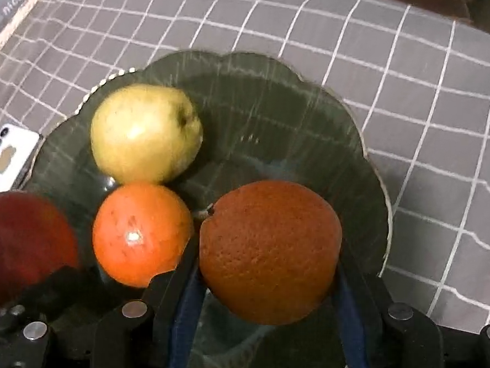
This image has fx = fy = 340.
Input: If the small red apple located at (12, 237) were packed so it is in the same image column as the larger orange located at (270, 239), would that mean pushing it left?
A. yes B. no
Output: B.
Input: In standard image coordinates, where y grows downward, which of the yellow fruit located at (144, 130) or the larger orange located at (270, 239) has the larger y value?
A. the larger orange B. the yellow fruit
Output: A.
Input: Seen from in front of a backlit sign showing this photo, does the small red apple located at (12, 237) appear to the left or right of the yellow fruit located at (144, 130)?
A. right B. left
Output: B.
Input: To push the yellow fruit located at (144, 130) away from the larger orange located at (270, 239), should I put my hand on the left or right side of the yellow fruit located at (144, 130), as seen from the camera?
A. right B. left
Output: A.
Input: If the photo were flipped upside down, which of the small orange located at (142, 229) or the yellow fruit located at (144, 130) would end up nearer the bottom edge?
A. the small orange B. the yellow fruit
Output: B.
